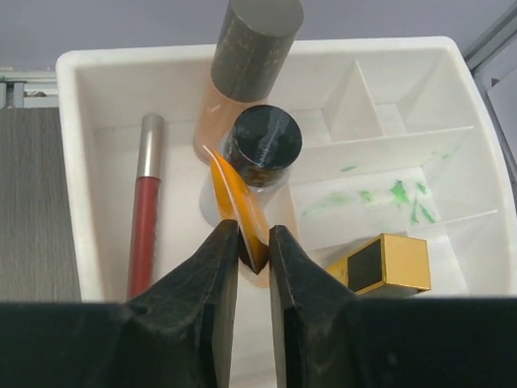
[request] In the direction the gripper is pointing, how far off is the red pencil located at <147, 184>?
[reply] 6.8 centimetres more.
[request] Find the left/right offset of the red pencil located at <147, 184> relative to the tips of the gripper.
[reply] Roughly 5.9 centimetres left for the red pencil located at <147, 184>.
